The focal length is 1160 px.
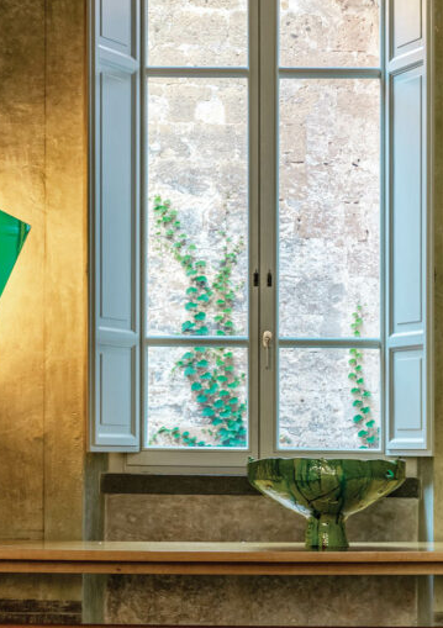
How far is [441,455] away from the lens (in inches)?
203

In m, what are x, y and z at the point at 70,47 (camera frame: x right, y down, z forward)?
(-0.68, -1.21, 5.36)

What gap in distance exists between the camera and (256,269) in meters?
5.48

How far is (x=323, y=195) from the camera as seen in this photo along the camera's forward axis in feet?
18.2

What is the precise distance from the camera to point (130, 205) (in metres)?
5.51

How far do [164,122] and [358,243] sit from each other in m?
1.09

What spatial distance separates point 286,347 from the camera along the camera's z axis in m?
5.49

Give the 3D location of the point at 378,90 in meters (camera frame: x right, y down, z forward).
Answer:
(0.75, -1.06, 5.59)

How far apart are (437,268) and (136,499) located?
1.75 metres

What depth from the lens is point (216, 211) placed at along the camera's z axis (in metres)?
5.56

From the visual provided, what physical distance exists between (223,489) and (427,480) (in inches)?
37.3

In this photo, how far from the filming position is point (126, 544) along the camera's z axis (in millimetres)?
4870

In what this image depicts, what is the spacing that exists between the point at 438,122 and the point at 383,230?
1.82 ft

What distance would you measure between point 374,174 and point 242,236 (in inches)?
27.6

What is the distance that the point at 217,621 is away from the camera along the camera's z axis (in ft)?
17.4

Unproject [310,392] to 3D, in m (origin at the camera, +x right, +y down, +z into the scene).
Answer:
(0.42, 0.37, 5.48)

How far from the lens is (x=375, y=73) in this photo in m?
5.58

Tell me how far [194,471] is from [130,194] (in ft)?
4.40
